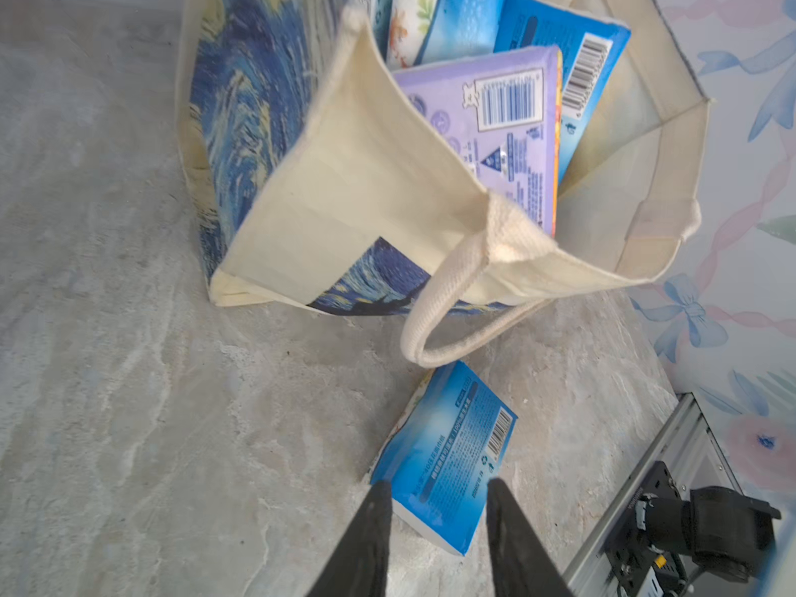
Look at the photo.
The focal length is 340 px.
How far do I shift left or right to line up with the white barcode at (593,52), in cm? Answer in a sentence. The left-right offset of the white barcode at (593,52) with respect to the end effector is 10.8 centimetres to the right.
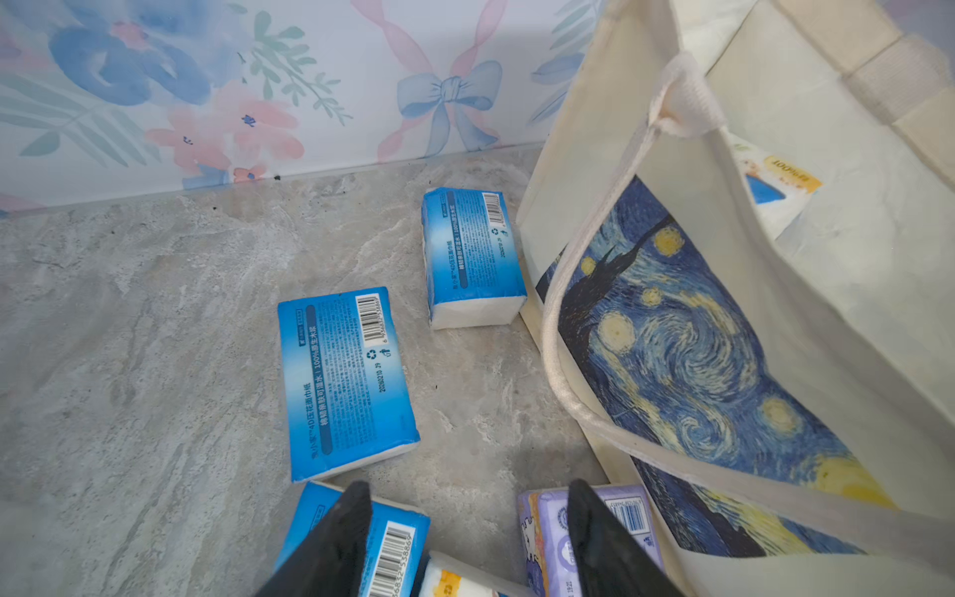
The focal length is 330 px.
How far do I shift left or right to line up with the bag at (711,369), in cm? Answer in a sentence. The left-right offset of the bag at (711,369) with respect to the end effector is 15.2 centimetres to the right.
